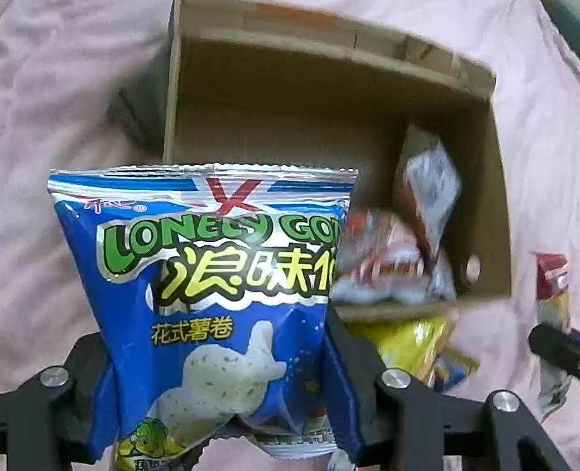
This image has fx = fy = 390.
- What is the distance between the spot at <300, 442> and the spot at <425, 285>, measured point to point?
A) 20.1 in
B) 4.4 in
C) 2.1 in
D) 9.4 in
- D
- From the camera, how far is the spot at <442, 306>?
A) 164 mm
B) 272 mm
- B
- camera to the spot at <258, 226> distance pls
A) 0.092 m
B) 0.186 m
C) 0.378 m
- A
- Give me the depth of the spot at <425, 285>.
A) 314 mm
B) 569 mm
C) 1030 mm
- A
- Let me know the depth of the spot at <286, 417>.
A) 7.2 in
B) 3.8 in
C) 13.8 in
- B
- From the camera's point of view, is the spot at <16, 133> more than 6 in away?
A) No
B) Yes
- B
